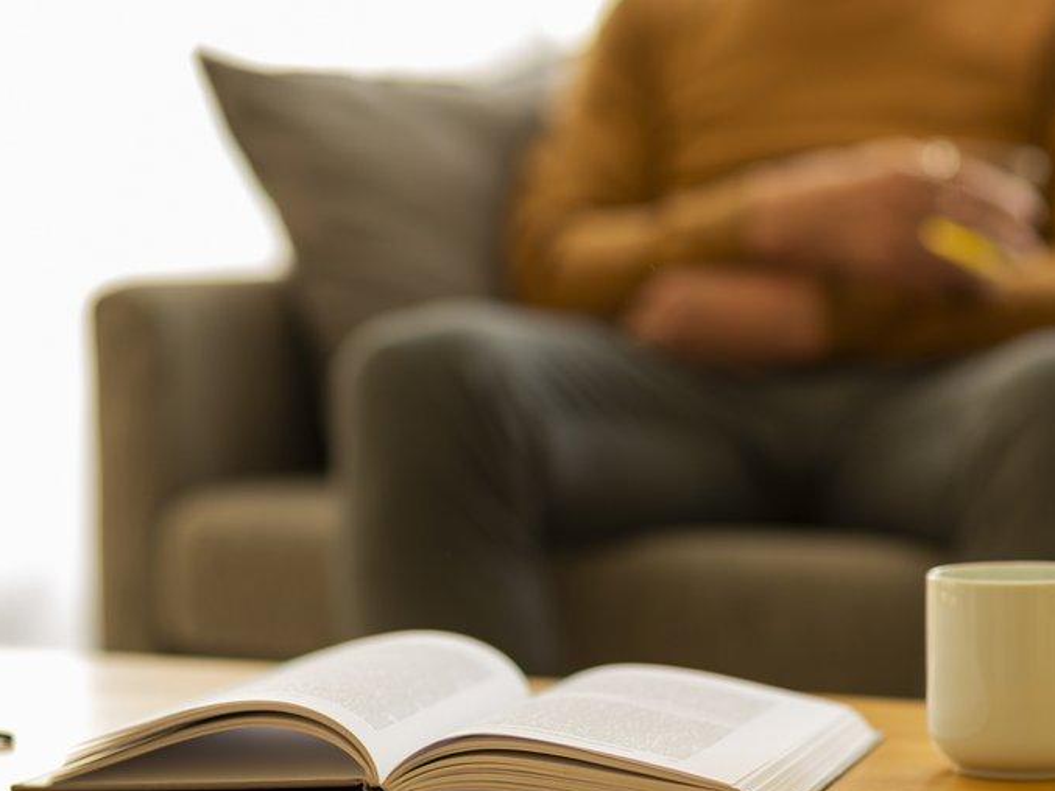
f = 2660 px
how far apart the white ceramic mug at (1029, 665) and the open book at (488, 737)
Measure in centimeters. 20.0
What's the depth of the open book at (488, 737) in this frame? Measure in centimeters. 95.9
